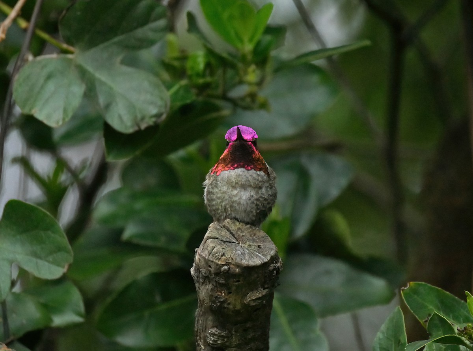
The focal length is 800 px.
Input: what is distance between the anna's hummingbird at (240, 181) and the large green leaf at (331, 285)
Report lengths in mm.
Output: ~221 millimetres
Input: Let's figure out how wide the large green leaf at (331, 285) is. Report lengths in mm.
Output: It measures about 44 millimetres.
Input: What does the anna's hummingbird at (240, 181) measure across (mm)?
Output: It measures about 38 millimetres.
